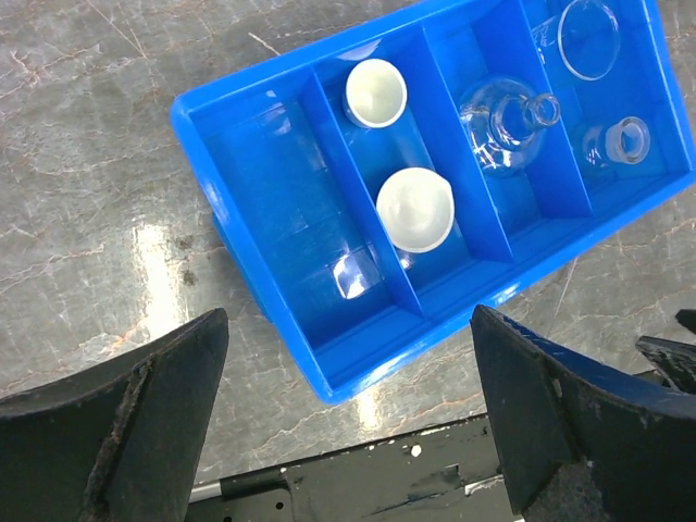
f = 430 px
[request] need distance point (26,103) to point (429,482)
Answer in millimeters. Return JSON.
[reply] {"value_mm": 426}
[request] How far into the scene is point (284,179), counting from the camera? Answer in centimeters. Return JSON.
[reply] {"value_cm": 32}
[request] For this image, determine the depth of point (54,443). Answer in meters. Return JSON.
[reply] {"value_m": 0.06}
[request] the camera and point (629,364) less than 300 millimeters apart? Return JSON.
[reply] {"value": false}
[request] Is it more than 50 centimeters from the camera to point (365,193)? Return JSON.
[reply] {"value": false}
